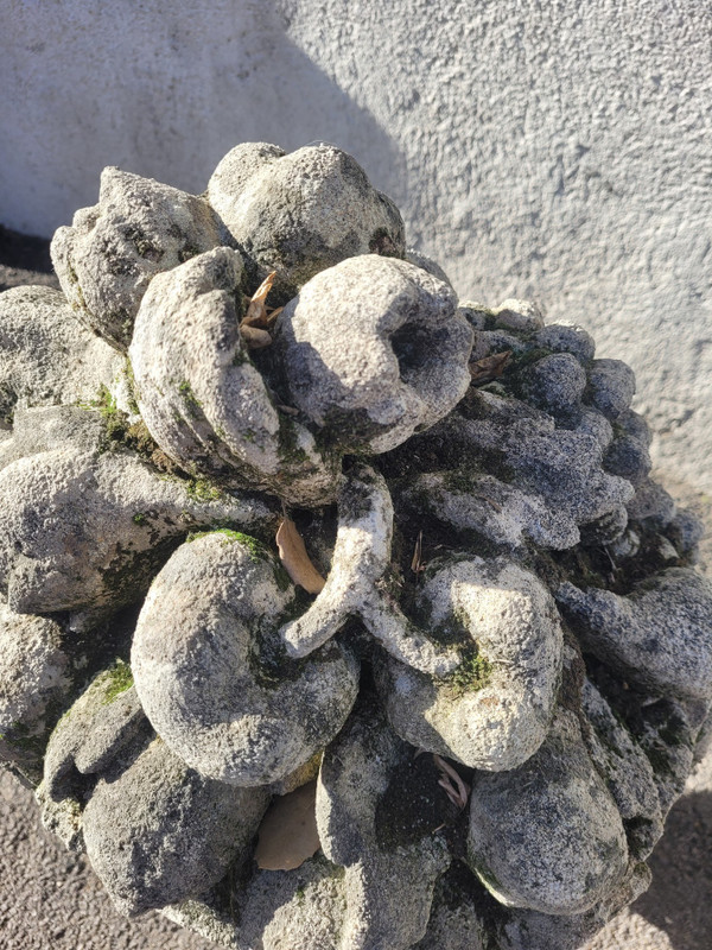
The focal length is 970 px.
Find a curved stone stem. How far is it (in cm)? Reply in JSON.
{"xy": [363, 582], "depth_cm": 41.1}
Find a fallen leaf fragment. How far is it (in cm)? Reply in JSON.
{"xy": [288, 830], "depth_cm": 47.8}
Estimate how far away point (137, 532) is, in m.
0.44
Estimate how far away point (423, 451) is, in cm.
49.4
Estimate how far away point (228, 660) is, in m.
0.40
